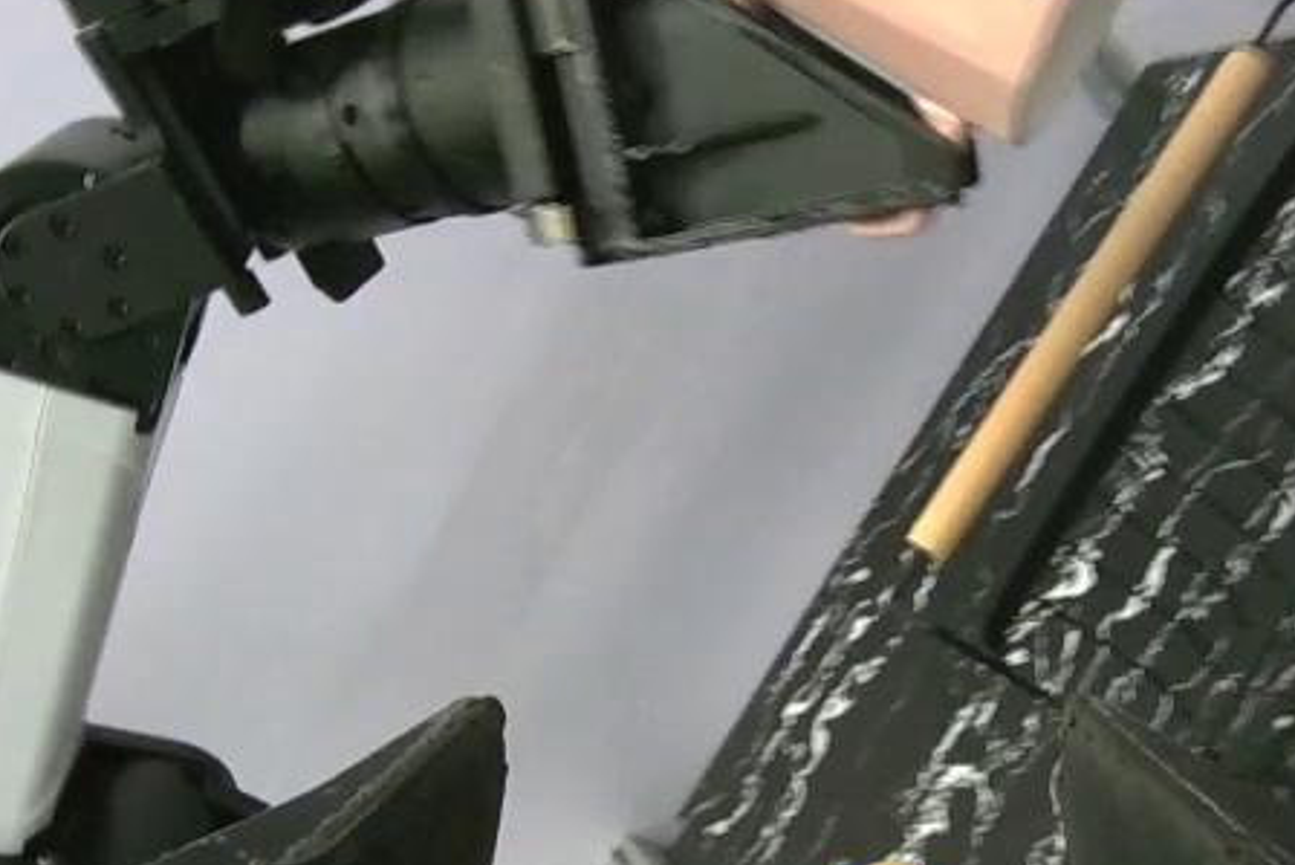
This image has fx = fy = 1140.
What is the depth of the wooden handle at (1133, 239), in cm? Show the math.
Physical size ≈ 25.2 cm
Opposite edges: (925, 552), (1259, 51)
Size in the image = sqrt((1259 - 925)^2 + (552 - 51)^2) = 602 px
Distance from the camera = focal length * physical size / size in the image = 1140 * 25.2 / 602 = 47.7 cm
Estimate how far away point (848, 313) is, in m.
0.88
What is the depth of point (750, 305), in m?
0.84
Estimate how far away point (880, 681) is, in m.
0.78
